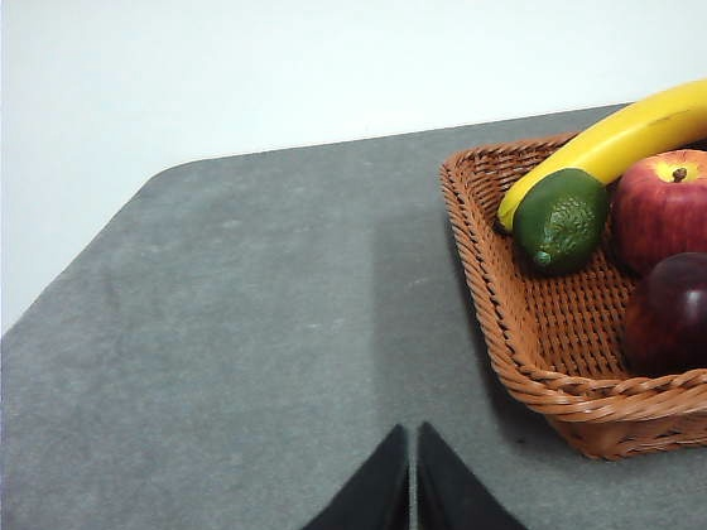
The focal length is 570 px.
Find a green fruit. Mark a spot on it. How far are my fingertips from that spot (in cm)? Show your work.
Where the fingertips would meet: at (418, 441), depth ≈ 12.3 cm
Green fruit: at (559, 220), depth ≈ 34.1 cm
Forward = object depth - fingertip depth = 34.1 - 12.3 = 21.8 cm
Right of the fingertips ≈ 8.6 cm
Down from the fingertips ≈ -7.9 cm
Straight-line distance = √(forward² + right² + down²) = √(21.8² + 8.6² + (-7.9)²) = 24.7 cm
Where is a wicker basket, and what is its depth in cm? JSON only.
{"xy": [551, 328], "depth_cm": 32.4}
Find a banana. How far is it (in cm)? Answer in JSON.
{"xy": [688, 112], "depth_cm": 37.6}
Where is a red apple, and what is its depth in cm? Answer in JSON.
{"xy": [677, 201], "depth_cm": 31.0}
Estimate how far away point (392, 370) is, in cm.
32.5
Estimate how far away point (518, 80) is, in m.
0.680
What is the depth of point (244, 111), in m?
0.675
